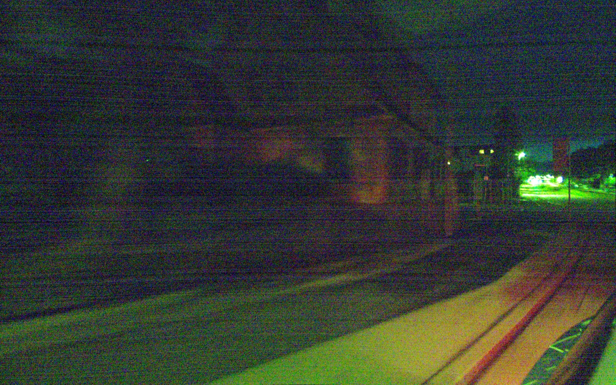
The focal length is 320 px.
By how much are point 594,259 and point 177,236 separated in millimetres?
9265

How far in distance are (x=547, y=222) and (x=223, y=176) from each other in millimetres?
14303

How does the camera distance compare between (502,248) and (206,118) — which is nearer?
(502,248)

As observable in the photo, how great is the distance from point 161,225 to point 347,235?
15.3 ft

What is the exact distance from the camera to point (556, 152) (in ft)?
55.5

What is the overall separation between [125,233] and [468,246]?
756 cm

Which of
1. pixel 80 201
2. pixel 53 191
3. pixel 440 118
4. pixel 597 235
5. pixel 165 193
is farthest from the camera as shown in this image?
pixel 440 118

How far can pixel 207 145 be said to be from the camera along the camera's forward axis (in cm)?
1439

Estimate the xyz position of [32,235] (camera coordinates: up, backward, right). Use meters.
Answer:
(-0.93, -6.55, -5.58)

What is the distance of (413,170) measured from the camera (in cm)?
1568

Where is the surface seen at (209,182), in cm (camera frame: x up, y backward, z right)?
(21, -1169, -349)

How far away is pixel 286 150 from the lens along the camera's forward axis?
14687 millimetres

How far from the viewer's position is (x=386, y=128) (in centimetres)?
1220

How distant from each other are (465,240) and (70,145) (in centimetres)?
1005

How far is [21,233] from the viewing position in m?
6.85

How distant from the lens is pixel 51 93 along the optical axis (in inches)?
250

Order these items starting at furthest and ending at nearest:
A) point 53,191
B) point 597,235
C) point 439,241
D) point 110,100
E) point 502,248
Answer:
point 597,235
point 53,191
point 439,241
point 502,248
point 110,100

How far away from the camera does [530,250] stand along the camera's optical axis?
7513 millimetres

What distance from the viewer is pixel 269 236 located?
6.96 m

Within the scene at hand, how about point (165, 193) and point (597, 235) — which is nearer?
point (597, 235)

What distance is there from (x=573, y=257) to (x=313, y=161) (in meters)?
9.20

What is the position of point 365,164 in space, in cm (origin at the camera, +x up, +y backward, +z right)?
(92, -1263, 247)
